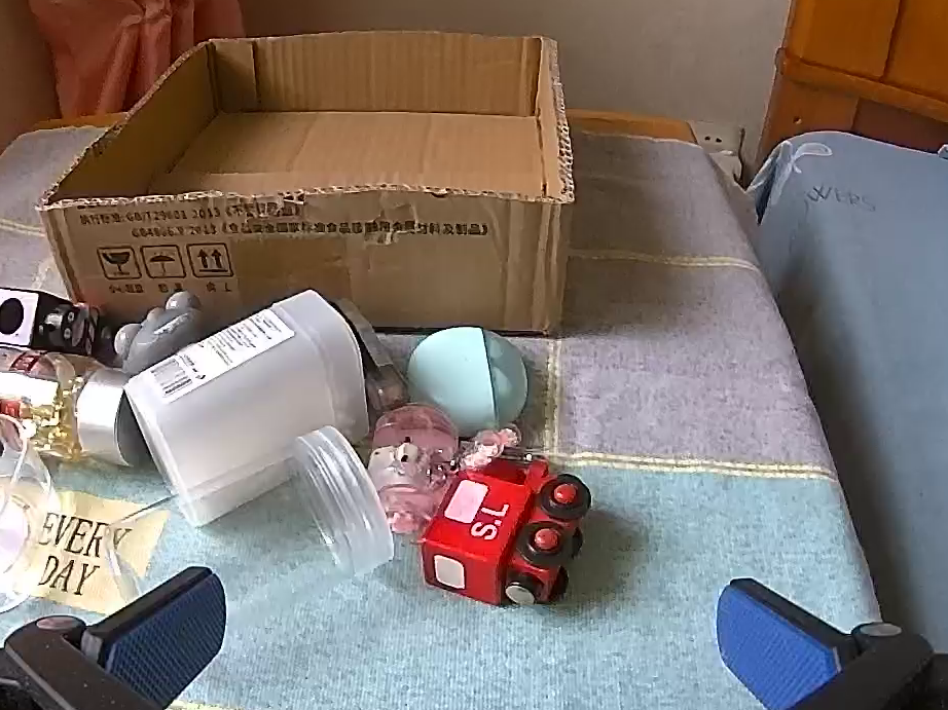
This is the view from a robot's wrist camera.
Q1. In a list sorted by increasing x-coordinate, would an object exactly at the image centre come before or after the open cardboard box near (316,253)?
A1. after

Q2. Is the claim 'the open cardboard box near (316,253) is not on the left side of the photo' correct?
A2. no

Q3. Suppose I flip the picture like a mirror. Where does the red toy train land relative to the white bottle near (254,397): right or left?
A3. left

Q4. Sweeping your eyes across the image from right to left, which do you reach first, the red toy train or the white bottle near (254,397)?
A4. the red toy train

Q5. Cropping slivers off the image's upper edge, which object is lost sooner, the white bottle near (254,397) or the red toy train?
A5. the white bottle

